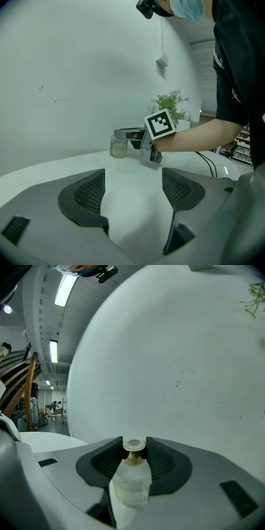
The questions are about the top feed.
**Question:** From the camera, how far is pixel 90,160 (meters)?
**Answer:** 0.239 meters

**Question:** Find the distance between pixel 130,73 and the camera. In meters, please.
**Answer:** 0.315 meters

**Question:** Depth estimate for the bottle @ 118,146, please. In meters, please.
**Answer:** 0.276 meters

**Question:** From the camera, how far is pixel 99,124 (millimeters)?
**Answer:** 290 millimeters

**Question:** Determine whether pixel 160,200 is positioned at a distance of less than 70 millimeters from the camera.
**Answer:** nope

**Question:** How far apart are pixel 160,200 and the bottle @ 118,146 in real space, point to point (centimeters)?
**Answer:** 20.5 centimeters

